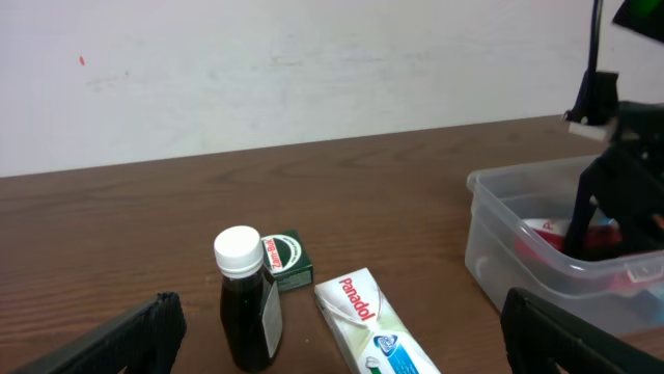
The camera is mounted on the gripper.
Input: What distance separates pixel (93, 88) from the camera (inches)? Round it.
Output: Pixel (93, 88) sits about 20in away.
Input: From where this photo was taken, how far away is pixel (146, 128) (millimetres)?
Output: I'd say 551mm.
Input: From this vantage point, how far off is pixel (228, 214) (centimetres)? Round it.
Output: Roughly 43cm from the viewpoint.
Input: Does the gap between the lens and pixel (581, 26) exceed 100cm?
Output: No
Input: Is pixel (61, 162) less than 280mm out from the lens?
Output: No
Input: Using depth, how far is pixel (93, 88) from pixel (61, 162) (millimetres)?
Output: Straight line: 142mm.
